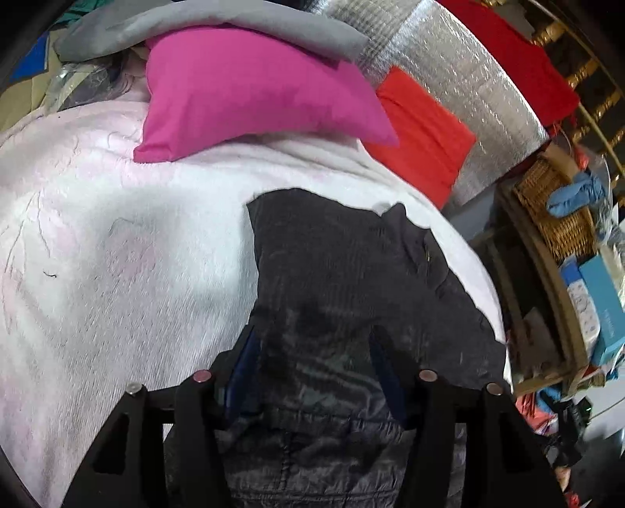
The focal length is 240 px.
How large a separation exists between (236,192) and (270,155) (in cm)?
11.4

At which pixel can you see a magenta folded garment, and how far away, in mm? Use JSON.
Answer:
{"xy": [249, 93], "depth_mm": 199}

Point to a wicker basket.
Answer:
[565, 233]

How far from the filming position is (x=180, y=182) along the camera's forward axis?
20.3 cm

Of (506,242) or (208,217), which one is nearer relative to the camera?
(208,217)

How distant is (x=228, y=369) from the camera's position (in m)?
0.076

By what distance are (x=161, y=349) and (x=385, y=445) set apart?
19.5 cm

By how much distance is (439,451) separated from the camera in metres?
0.041

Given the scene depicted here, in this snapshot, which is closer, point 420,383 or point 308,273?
point 420,383

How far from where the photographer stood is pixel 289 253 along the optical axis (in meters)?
0.187

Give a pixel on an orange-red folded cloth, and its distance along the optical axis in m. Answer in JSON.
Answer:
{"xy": [421, 132], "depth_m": 0.602}

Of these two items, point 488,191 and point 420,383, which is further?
point 488,191

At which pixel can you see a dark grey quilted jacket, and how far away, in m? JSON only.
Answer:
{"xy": [344, 282], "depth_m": 0.197}

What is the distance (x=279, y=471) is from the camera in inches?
4.63

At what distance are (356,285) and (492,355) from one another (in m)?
0.326

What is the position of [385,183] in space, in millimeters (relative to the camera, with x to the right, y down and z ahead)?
(157, -183, 477)

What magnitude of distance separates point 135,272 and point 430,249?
39.6 centimetres

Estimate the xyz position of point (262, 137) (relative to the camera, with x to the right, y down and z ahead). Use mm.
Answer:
(-78, -204, 329)

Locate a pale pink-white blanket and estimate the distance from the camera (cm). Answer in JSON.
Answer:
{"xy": [117, 242], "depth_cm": 14.4}

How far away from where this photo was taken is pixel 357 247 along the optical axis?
23.7 cm

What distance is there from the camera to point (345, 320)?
174 mm

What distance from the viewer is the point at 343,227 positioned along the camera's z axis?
0.252 m

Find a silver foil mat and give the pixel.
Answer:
[461, 86]
